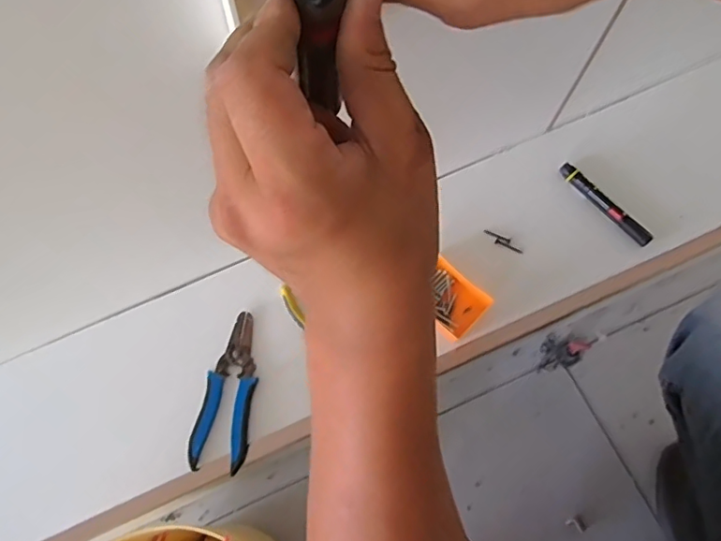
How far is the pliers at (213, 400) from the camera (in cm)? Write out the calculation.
Edge pixels: (252, 315), (229, 468)
Physical size across the line of sight ≈ 17.7 cm
Size in pixels = sqrt((252 - 229)^2 + (468 - 315)^2) = 155 px
Focal length ≈ 540 px
Distance from the camera = focal length * physical size / size in pixels = 540 * 17.7 / 155 = 61.7 cm
